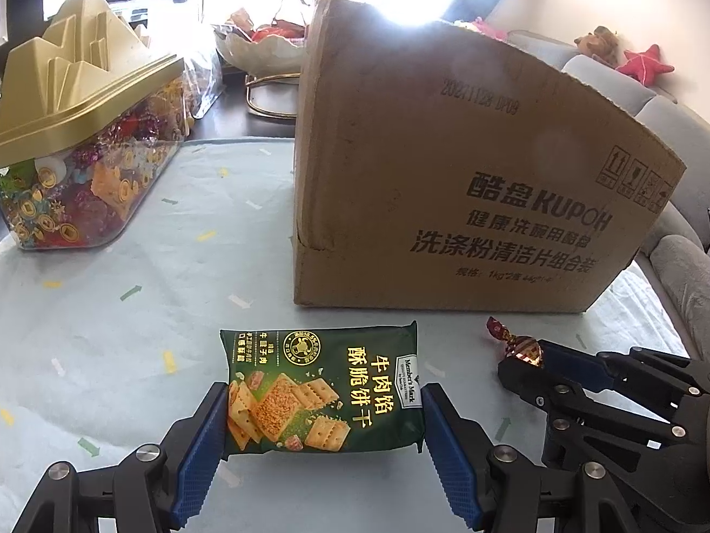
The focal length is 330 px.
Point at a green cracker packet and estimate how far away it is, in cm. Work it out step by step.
Position in the image: (330, 390)
Edges: (228, 393), (418, 385)
Size in the image = sqrt((418 - 228)^2 + (393 - 385)^2) = 190 px
Actual size ≈ 6.7 cm
Depth = focal length * actual size / size in the image = 330 * 6.7 / 190 = 11.6 cm
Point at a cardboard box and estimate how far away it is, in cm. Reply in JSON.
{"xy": [463, 173], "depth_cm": 11.7}
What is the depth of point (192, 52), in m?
0.353
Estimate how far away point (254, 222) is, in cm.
22.9
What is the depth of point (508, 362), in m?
0.156
